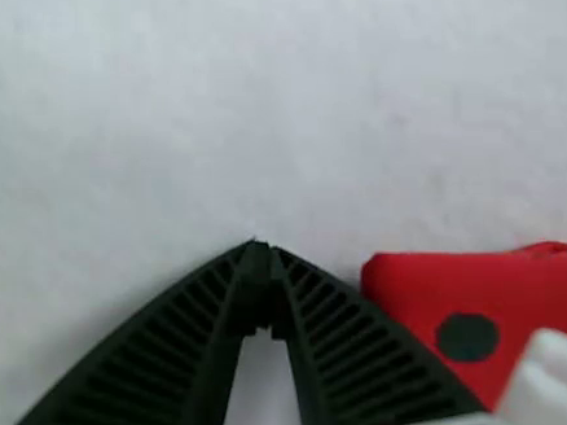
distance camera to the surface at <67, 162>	13 cm
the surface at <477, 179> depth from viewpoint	15 cm
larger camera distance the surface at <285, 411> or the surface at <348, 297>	The surface at <285, 411>
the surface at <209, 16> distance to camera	13 cm
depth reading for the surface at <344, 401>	9 cm
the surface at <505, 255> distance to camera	14 cm
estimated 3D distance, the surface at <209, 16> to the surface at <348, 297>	7 cm
